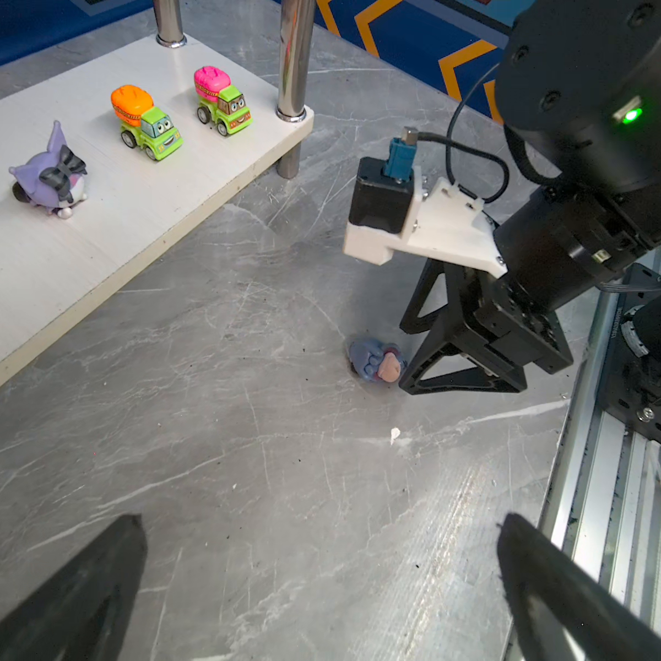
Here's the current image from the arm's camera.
If the wrist camera rolled 180 degrees about its lens axis, on which side of the purple horned toy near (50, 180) would the glossy blue figurine appear, right or left?
Answer:
Left
Nudging the purple horned toy so it sits further from the image's vertical centre line means moving it which way, right or left?
Answer:
Left
